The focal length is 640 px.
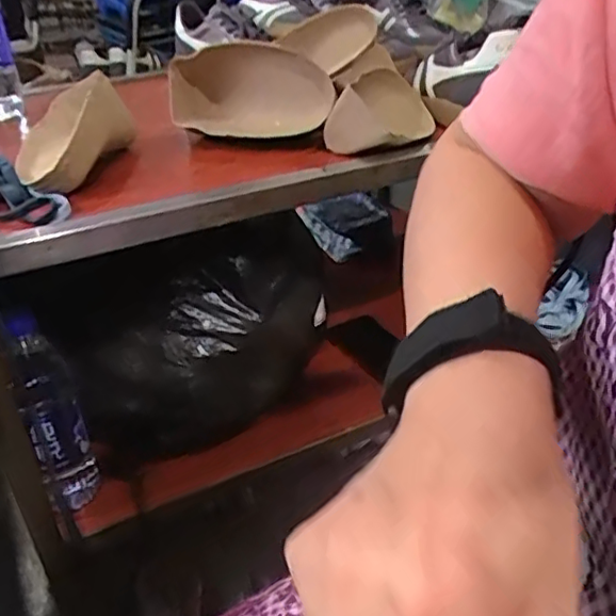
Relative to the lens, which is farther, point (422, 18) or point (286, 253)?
point (422, 18)

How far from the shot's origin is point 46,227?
0.524 meters

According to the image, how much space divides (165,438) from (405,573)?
1.974ft

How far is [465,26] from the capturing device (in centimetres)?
155.1

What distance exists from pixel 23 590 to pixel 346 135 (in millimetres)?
971

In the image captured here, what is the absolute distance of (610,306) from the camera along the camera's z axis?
0.835 feet

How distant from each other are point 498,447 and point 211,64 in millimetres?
573

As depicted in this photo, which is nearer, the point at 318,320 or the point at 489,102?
the point at 489,102

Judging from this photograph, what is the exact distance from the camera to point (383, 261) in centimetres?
110.1

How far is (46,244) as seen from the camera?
0.498 metres

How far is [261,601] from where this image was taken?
1.414ft

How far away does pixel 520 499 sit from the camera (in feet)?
0.535

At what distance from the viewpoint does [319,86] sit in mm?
660

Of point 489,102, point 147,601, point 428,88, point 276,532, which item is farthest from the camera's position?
point 147,601

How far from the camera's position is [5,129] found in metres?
0.864

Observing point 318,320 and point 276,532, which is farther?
point 276,532

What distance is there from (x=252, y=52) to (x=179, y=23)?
31.4 centimetres

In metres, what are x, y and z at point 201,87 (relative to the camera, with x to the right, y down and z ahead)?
(-0.112, -0.232, 0.673)

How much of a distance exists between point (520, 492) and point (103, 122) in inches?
22.05

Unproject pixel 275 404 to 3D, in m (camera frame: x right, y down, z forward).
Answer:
(-0.040, 0.118, 0.784)

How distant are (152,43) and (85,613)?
59.55 inches

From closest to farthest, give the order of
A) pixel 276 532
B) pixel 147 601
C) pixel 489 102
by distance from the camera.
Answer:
pixel 489 102
pixel 276 532
pixel 147 601

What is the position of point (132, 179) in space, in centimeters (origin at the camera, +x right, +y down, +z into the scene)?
(-17.7, -12.9, 64.4)
